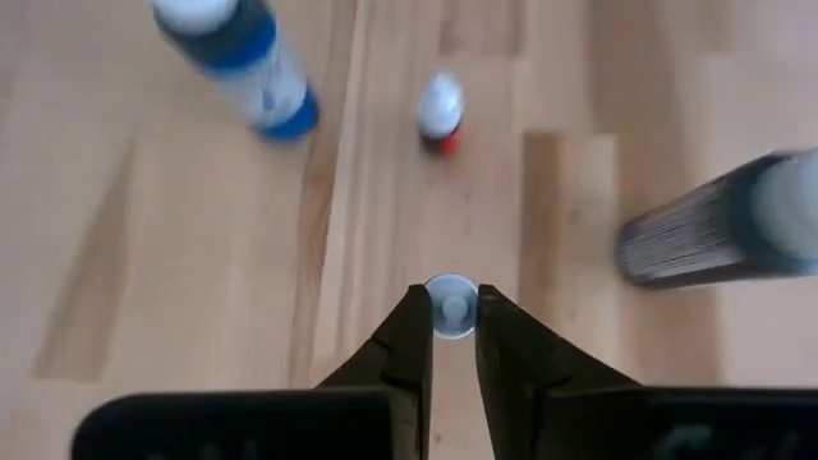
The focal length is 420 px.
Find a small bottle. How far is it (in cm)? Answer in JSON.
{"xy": [734, 231], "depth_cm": 11.4}
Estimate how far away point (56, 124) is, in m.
0.211
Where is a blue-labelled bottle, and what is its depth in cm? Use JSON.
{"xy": [223, 31], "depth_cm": 12.8}
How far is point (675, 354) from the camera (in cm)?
17.5
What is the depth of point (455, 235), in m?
0.191
